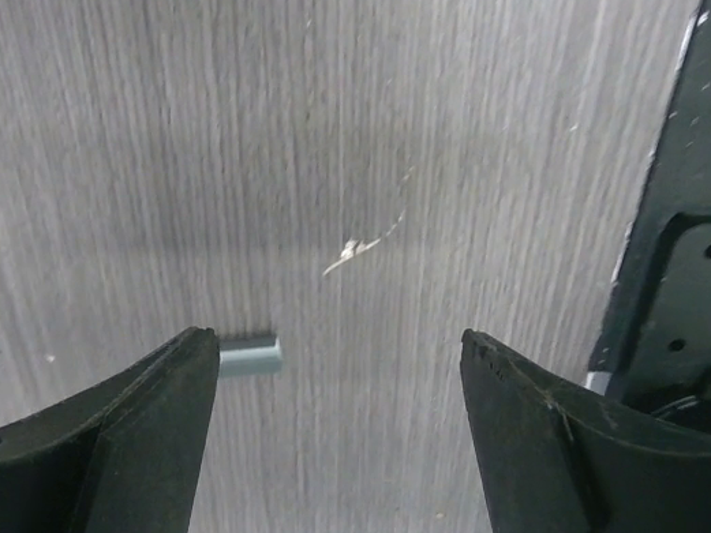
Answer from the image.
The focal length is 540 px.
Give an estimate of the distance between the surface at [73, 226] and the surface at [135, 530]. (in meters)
0.125

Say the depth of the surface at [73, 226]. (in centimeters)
18.2

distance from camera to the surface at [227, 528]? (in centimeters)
25.5

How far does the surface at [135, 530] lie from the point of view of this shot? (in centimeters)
8.9

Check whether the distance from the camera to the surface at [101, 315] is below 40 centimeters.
Yes

